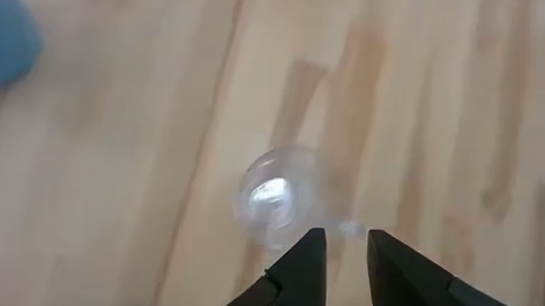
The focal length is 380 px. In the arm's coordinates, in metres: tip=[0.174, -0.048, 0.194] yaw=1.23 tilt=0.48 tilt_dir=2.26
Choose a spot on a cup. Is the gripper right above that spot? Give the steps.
Cup: pixel (277, 200)
Where the gripper would land: (261, 218)
Gap right in the image ~ 0.014 m
Gap up in the image ~ 0.014 m
Image right, in the arm's axes = (cos(yaw), sin(yaw)) = (cos(1.23), sin(1.23)) = (0.334, 0.942)
Image up, in the arm's axes = (-sin(yaw), cos(yaw)) = (-0.942, 0.334)
Move = gap right * image right + gap up * image up = 0.014 * (0.334, 0.942) + 0.014 * (-0.942, 0.334) = (-0.009, 0.018) m
New position = tip + move = (0.174, -0.048) + (-0.009, 0.018) = (0.165, -0.030) m
Distance to move = sqrt((-0.009)**2 + 0.018**2) = 0.02012 m
Lined up (within 0.02 m)? 0.02012 >= 0.02, so no
